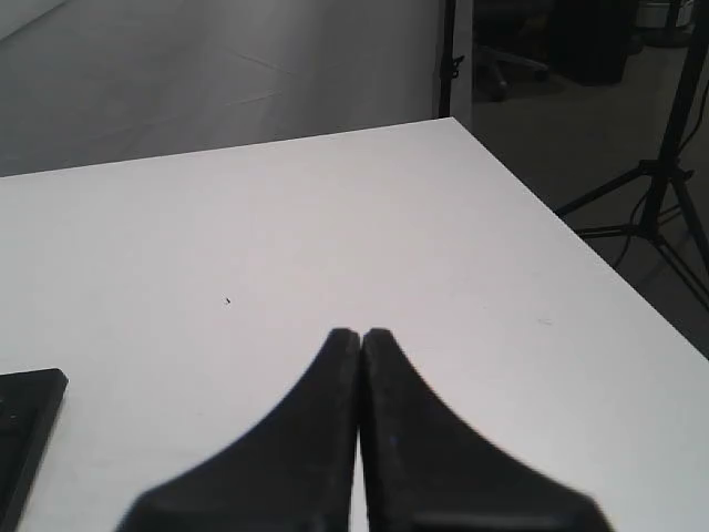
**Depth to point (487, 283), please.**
42.5 centimeters.

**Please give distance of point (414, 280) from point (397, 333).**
6.1 centimeters.

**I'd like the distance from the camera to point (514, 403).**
32.7 centimeters.

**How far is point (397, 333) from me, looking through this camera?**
38.4 centimeters.

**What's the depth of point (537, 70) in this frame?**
283.7 centimeters.

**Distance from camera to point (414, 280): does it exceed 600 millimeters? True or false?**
False.

